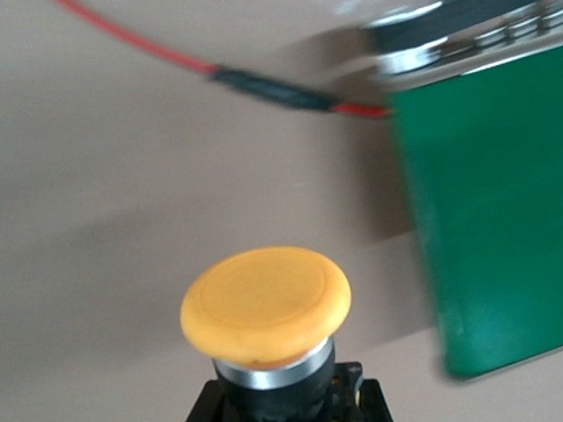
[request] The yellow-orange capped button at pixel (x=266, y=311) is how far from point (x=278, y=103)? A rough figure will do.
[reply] About 6 inches apart.
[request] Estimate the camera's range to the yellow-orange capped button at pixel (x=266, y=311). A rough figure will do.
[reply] 5 inches or so.
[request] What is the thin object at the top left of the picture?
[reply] It is a red wire or cable.
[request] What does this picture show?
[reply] It shows a yellow-orange round cap on a dark base, a flat green surface with a metal edge, and a red wire with a black sleeve, all against a plain greyish background.
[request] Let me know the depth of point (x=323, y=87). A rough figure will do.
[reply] Roughly 10 inches.
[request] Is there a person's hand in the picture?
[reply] No, there isn't.
